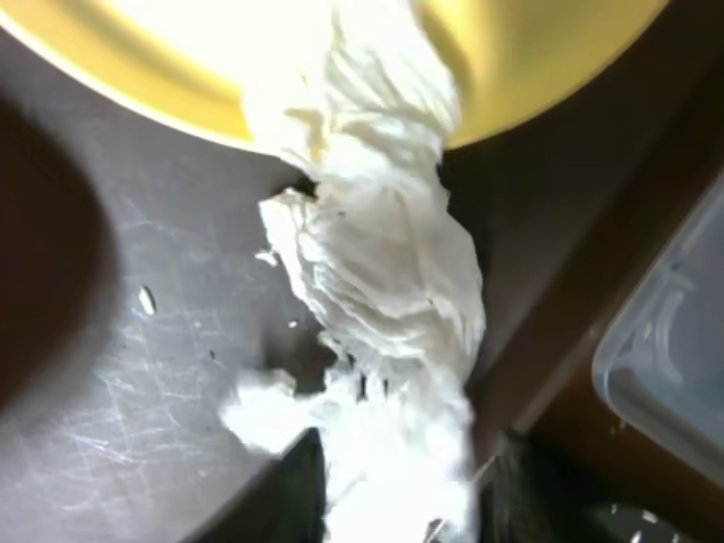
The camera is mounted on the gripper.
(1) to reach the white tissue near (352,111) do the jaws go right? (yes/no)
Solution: No
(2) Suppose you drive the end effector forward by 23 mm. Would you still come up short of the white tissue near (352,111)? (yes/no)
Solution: Yes
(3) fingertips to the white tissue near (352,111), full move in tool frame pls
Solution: 12 mm to the left / 58 mm up / 51 mm forward
